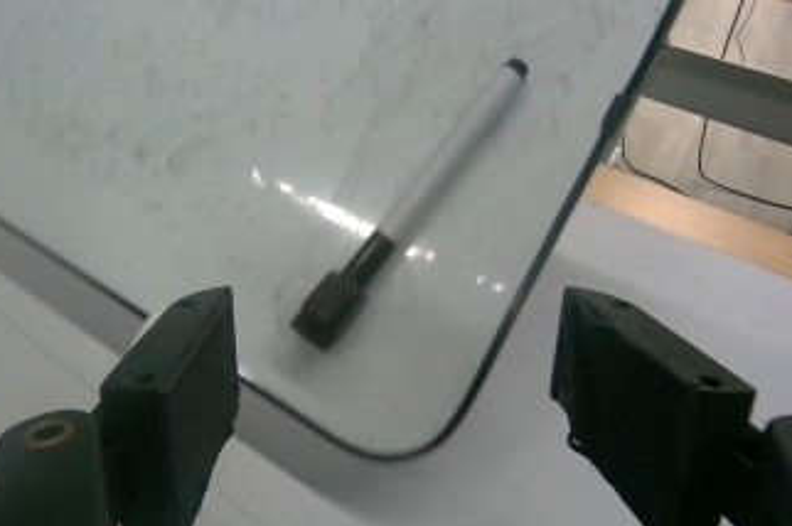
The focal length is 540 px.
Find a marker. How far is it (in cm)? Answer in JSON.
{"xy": [333, 303], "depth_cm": 18.3}
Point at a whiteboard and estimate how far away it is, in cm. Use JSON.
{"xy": [195, 138], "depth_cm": 22.5}
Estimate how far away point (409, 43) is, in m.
0.203
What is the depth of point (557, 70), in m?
0.185
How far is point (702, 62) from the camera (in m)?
1.373
